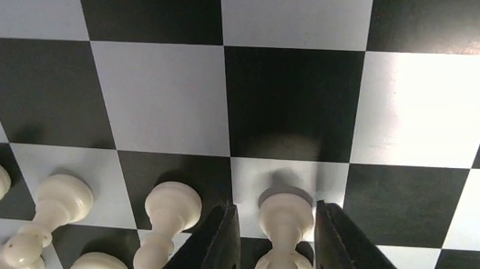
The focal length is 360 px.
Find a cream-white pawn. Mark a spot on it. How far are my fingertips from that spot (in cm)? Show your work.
Where the fingertips would meet: at (278, 224), depth ≈ 9.5 cm
Cream-white pawn: at (172, 204), depth ≈ 9.7 cm
Ahead = object depth - fingertip depth = 9.7 - 9.5 = 0.2 cm
Right of the fingertips ≈ -2.9 cm
Down from the fingertips ≈ -0.5 cm
Total distance = sqrt(ahead^2 + right^2 + down^2) = sqrt(0.2^2 + (-2.9)^2 + (-0.5)^2) = 2.9 cm
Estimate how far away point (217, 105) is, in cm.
8.8
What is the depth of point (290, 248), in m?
0.092
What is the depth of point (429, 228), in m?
0.104
